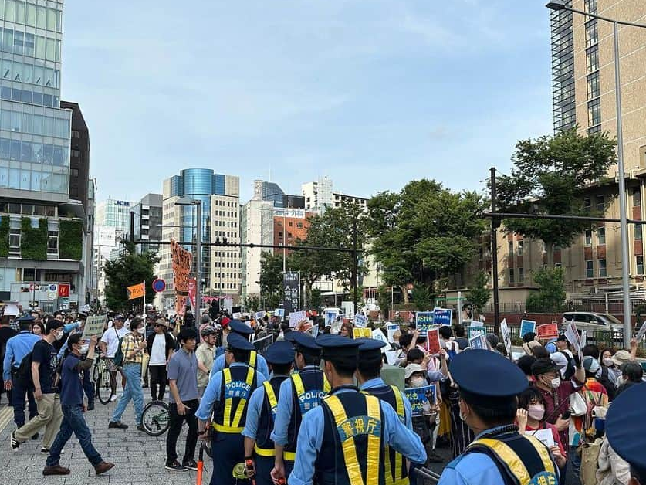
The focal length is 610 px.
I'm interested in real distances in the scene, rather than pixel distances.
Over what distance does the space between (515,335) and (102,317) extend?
27614 millimetres

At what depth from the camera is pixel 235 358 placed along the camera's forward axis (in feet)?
19.7

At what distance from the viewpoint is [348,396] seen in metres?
3.62

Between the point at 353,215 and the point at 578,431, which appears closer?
the point at 578,431

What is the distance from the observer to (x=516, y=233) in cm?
5534

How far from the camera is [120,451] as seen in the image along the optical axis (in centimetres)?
939

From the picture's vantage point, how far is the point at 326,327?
16426 millimetres

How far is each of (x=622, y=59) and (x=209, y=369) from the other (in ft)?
196

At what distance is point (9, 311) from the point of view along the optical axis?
1049 inches

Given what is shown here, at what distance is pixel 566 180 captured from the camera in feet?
163

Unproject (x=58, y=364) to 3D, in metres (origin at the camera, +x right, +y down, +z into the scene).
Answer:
(-4.22, 1.95, 9.73)

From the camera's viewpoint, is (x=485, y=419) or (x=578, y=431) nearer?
(x=485, y=419)

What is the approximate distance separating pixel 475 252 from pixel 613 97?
19466 mm

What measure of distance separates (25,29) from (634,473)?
80861 millimetres

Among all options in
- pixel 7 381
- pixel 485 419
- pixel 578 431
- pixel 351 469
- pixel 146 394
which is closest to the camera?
pixel 485 419

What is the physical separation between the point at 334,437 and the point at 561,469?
319 cm

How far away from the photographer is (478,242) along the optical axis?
215ft

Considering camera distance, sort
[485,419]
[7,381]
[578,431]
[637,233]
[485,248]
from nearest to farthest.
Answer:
[485,419], [578,431], [7,381], [637,233], [485,248]

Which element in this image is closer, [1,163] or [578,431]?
[578,431]

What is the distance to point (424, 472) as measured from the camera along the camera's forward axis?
18.5 feet

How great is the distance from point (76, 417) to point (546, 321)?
34.3 m

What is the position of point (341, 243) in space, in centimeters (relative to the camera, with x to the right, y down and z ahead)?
(201, 14, 6588)

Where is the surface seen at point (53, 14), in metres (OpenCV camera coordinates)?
(-31.45, -26.61, 72.48)
